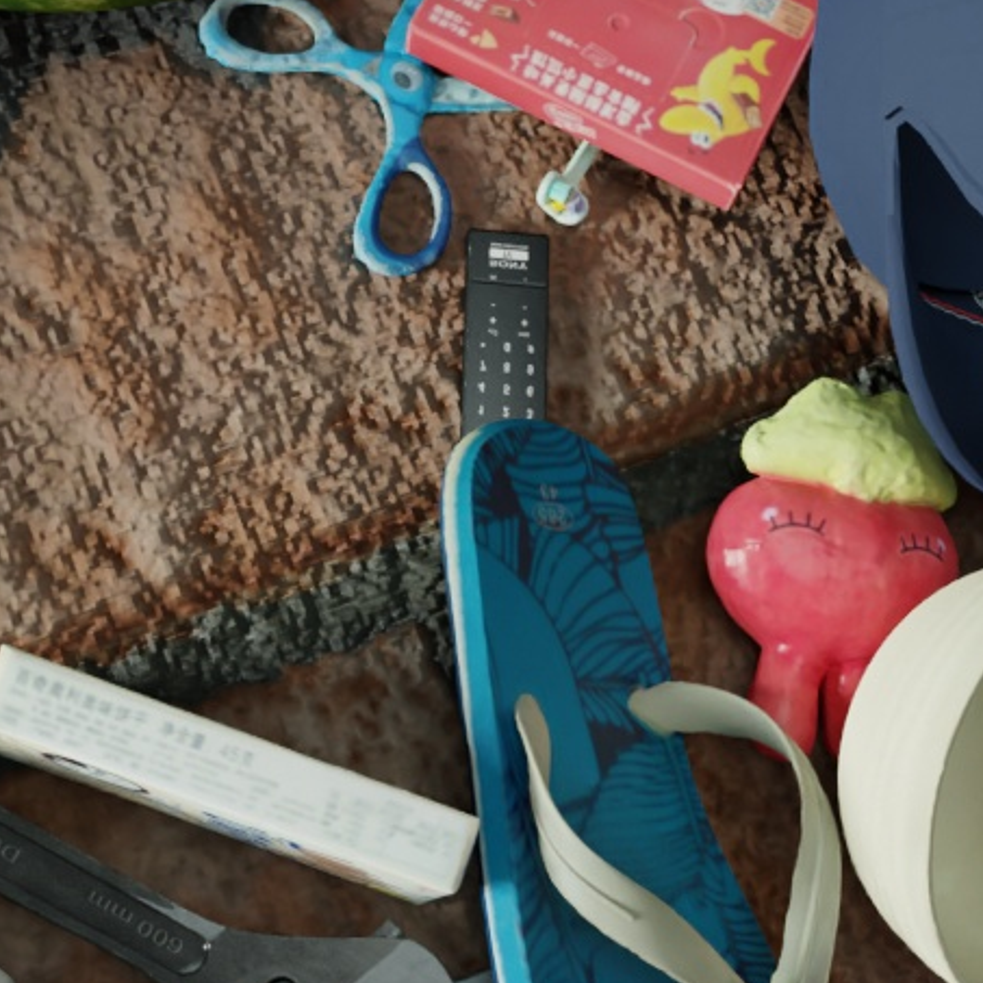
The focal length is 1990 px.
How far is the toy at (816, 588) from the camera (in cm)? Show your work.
Endpoints: (831, 379), (831, 753)
Physical size ≈ 12.9 cm
Apparent size = 753 - 379 = 374 px
Distance from the camera = focal length × physical size / apparent size = 1990 × 12.9 / 374 = 68.6 cm
